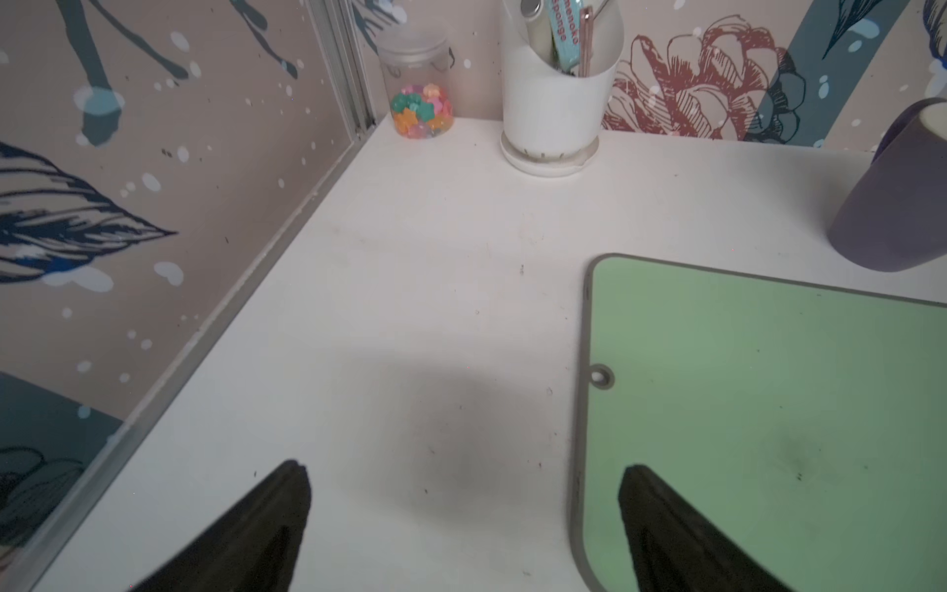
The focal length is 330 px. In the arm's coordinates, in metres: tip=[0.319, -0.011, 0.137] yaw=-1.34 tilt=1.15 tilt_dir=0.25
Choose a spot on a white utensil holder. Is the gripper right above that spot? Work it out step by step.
White utensil holder: at (554, 103)
Spot straight below the gripper: (478, 530)
Gap right in the image ≈ 0.081 m
Gap up in the image ≈ 0.324 m
Image right, in the arm's axes = (cos(yaw), sin(yaw)) = (cos(-1.34), sin(-1.34)) = (0.229, -0.973)
Image up, in the arm's axes = (-sin(yaw), cos(yaw)) = (0.973, 0.229)
Move = gap right × image right + gap up × image up = 0.081 × (0.229, -0.973) + 0.324 × (0.973, 0.229) = (0.334, -0.005) m
Goal = tip + move = (0.319, -0.011) + (0.334, -0.005) = (0.653, -0.016) m
Length of the move = √(0.334² + (-0.005)²) = 0.334 m
Lined up (within 0.02 m)? 0.334 ≥ 0.02, so no
